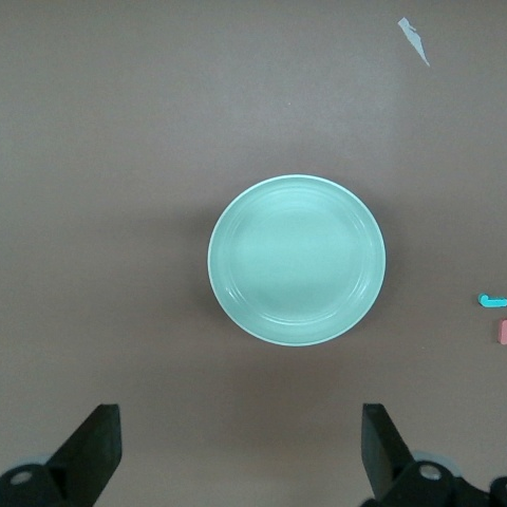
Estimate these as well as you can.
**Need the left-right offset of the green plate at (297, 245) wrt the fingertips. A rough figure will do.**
4 cm to the right.

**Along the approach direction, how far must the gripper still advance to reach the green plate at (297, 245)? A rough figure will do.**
32 cm.

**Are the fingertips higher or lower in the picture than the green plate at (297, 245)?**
Lower.

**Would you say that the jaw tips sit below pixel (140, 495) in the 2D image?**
No.

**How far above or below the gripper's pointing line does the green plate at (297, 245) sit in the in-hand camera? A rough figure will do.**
5 cm up.

